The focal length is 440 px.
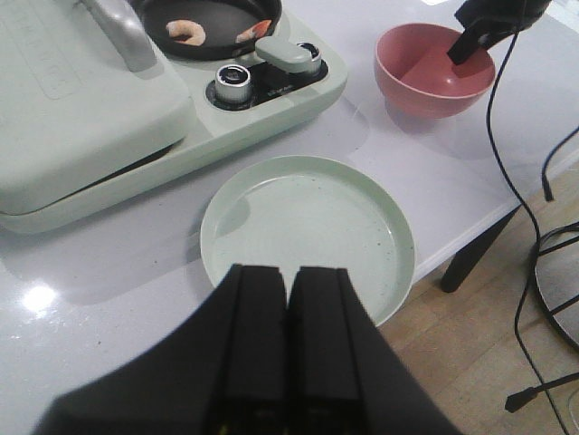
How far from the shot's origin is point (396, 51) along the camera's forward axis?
1.771ft

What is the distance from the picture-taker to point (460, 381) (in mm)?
1140

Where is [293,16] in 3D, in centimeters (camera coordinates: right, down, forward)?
(0.4, -20.8, 51.6)

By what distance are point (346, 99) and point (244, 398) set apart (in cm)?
49.0

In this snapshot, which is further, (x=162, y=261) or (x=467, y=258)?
(x=467, y=258)

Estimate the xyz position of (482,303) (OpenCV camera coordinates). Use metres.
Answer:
(0.550, 0.302, 1.278)

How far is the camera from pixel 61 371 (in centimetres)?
31.8

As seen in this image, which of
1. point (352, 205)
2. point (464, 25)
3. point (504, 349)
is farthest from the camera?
point (504, 349)

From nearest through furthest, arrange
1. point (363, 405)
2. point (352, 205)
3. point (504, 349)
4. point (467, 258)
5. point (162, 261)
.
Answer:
point (363, 405)
point (162, 261)
point (352, 205)
point (467, 258)
point (504, 349)

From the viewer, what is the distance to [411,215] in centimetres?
43.7

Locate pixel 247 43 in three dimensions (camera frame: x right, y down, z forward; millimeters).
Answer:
(-44, -156, 454)

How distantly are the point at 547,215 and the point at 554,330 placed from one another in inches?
16.62

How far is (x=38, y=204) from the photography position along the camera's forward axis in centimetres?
31.7

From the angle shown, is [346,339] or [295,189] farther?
[295,189]

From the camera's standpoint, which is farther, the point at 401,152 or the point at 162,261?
the point at 401,152

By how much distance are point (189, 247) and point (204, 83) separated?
159 millimetres

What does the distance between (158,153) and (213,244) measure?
8.9 cm

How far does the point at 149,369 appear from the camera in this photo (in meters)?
0.071

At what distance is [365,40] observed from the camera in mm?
607

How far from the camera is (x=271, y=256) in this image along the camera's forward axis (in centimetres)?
38.5

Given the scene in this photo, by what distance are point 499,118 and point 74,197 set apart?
1.552 feet

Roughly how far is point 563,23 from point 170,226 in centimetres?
67.4

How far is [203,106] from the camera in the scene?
40.8 centimetres
